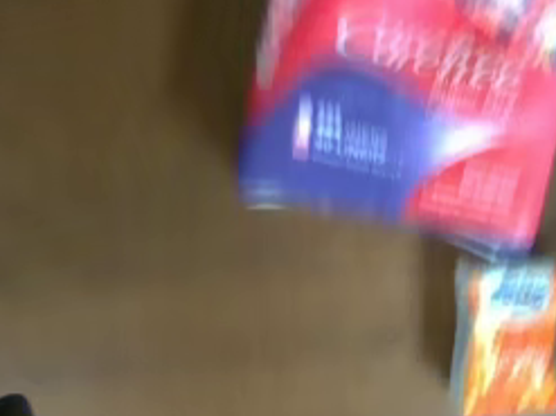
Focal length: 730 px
camera distance: the spot at pixel [79, 205] less than the spot at pixel [536, 52]? (yes/no)
no
